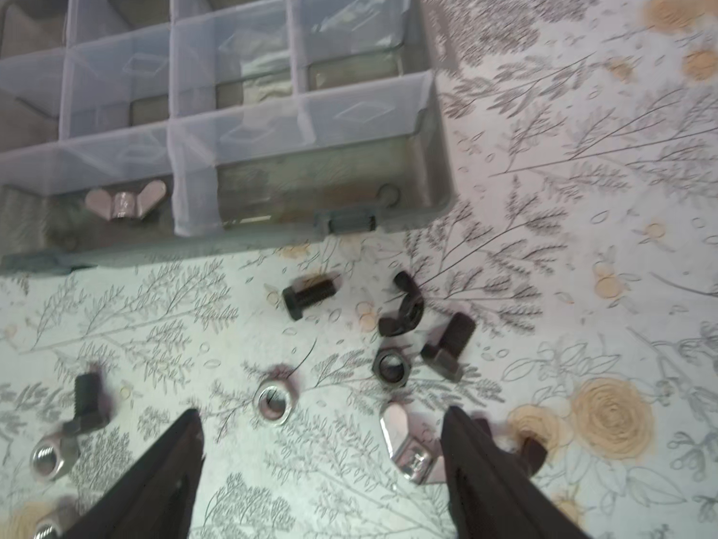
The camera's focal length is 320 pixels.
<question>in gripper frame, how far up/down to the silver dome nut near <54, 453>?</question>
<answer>Down 12.2 centimetres</answer>
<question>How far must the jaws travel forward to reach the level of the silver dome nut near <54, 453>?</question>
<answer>Around 7.1 centimetres</answer>
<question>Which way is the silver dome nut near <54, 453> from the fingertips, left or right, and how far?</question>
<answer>Left 17.3 centimetres</answer>
